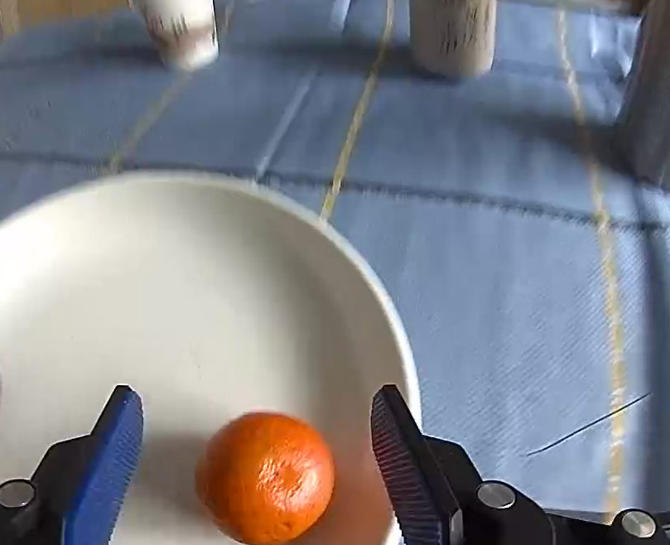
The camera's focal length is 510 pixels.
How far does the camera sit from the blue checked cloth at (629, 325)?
22.2 cm
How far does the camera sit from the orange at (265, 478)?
14.8 cm
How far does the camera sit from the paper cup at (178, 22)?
37.0 cm
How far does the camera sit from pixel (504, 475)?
18.5 cm
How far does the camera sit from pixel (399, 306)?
23.9 cm
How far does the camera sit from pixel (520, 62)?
37.7 cm
